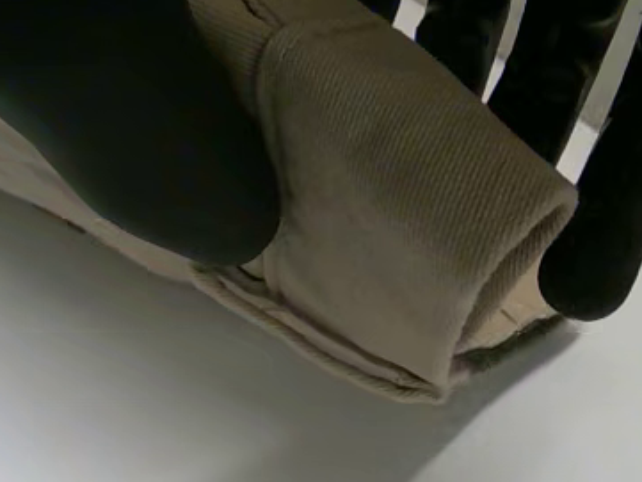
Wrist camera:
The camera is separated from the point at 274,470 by 341 millimeters.
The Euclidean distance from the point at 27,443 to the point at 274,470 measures 115 millimeters.
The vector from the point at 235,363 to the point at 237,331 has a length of 21 millimeters.
